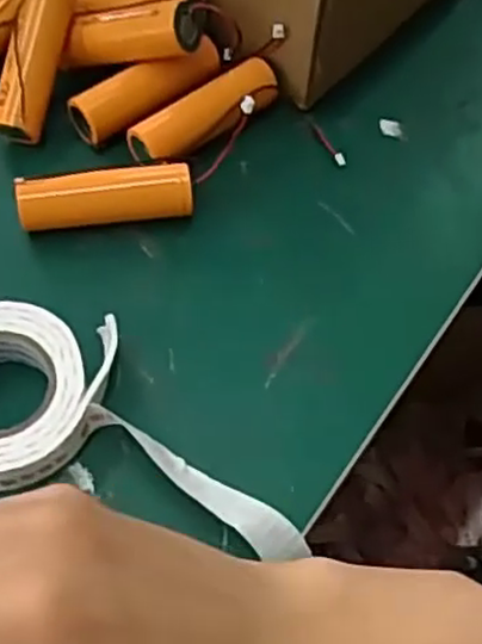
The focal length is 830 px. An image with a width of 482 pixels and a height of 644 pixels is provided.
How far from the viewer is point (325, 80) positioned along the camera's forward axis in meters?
0.385

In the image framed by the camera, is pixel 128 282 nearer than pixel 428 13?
Yes

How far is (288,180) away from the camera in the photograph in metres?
0.378

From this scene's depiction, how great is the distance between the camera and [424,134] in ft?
1.298

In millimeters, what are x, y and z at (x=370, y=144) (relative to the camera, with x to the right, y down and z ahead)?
(60, -81, 391)

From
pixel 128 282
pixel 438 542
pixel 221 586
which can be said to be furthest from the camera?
pixel 438 542

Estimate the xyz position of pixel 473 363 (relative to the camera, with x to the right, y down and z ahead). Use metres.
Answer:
(0.281, 0.050, 0.997)

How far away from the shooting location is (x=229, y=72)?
383 millimetres

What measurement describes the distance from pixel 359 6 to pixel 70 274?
0.170 m

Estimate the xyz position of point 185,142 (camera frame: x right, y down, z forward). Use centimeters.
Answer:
(-2.4, -7.7, 36.5)

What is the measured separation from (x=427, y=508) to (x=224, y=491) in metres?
0.657

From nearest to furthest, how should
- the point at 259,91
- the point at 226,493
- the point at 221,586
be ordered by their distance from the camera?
the point at 221,586, the point at 226,493, the point at 259,91

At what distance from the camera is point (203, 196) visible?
37.2 centimetres

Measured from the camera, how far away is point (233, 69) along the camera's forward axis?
38.4cm

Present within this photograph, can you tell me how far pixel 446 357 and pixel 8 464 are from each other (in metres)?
0.789

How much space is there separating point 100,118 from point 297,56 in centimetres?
9.1

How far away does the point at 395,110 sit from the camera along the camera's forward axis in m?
0.403

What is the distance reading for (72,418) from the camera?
29.4 cm

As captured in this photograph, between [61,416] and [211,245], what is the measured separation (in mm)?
106

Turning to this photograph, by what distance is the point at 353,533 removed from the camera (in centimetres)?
87.8

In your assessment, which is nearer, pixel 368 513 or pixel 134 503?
pixel 134 503

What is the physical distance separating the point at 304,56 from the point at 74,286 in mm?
143

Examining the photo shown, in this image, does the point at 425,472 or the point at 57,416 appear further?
the point at 425,472
